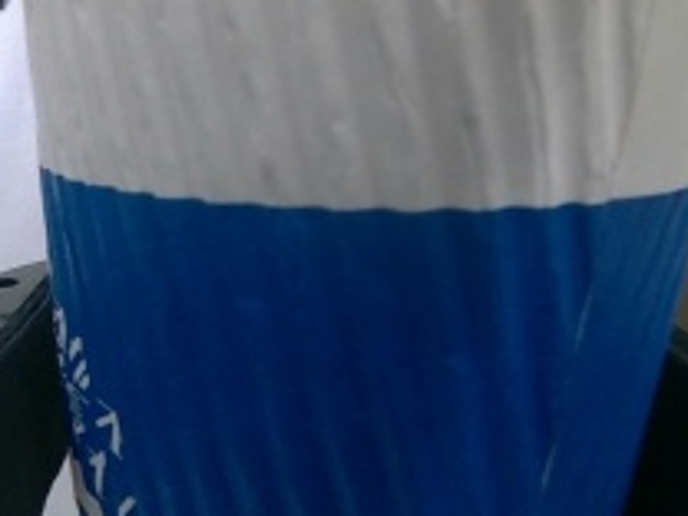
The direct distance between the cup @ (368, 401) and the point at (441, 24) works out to 1 in.
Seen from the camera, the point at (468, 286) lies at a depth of 2 in.
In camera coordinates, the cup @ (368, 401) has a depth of 2 in.
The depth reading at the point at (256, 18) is 2 in.
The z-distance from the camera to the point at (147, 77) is 2 in.
